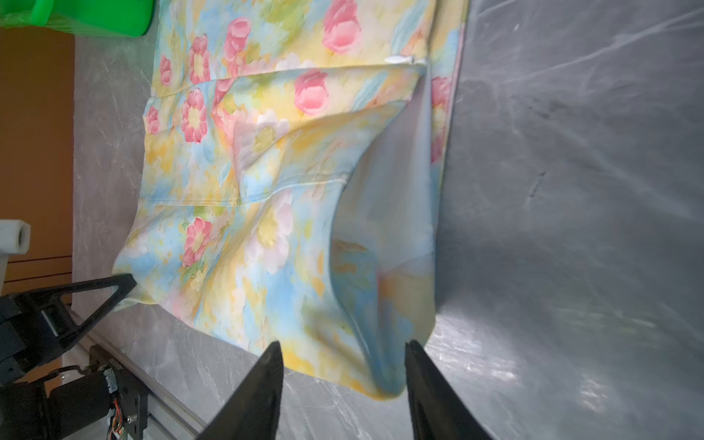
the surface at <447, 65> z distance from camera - 14.0 centimeters
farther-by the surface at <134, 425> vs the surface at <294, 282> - 23.0 centimeters
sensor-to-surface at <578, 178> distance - 11.4 centimeters
